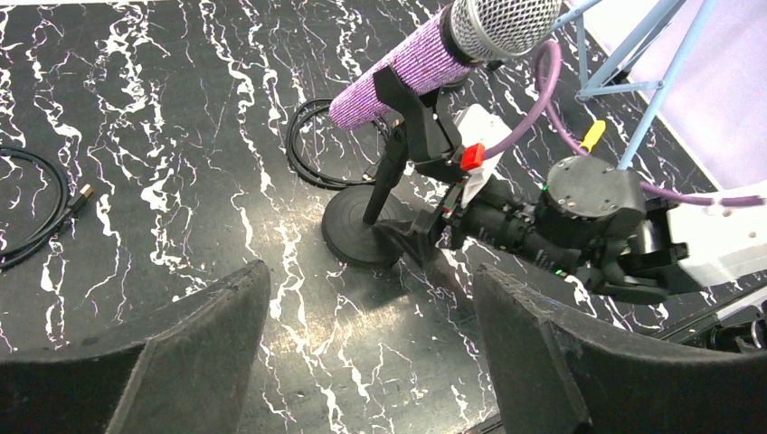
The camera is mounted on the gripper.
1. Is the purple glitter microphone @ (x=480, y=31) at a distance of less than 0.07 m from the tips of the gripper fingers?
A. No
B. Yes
A. No
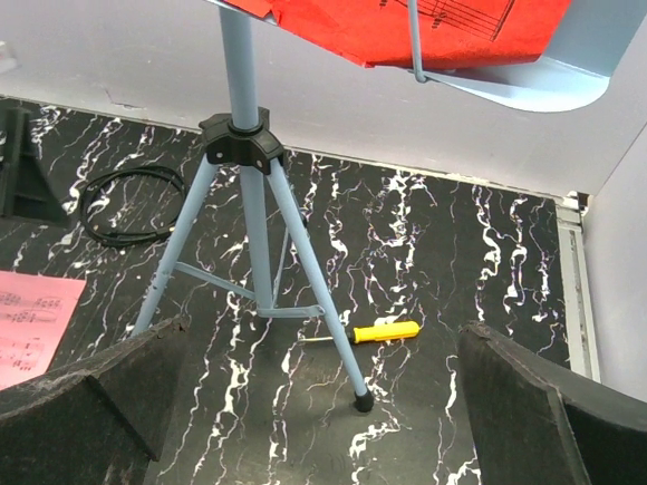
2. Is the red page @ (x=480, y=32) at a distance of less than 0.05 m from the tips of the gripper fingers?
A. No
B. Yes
A. No
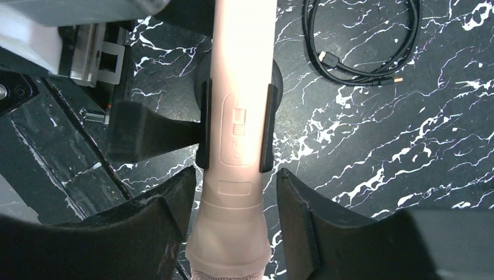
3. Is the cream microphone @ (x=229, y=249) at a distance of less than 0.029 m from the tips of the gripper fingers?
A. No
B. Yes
A. No
